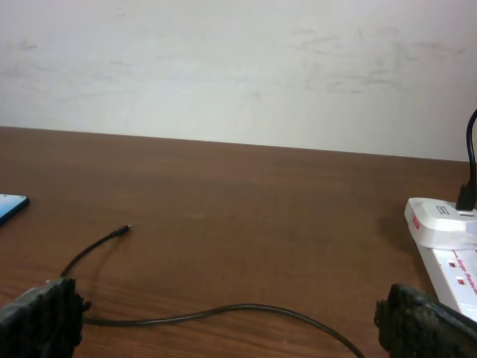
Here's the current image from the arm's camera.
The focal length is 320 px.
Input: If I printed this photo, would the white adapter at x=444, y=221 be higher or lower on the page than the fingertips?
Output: higher
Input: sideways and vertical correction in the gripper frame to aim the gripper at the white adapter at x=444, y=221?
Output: 209 mm to the right and 101 mm down
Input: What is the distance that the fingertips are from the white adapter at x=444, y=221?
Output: 308 mm
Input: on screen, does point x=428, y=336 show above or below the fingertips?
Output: below
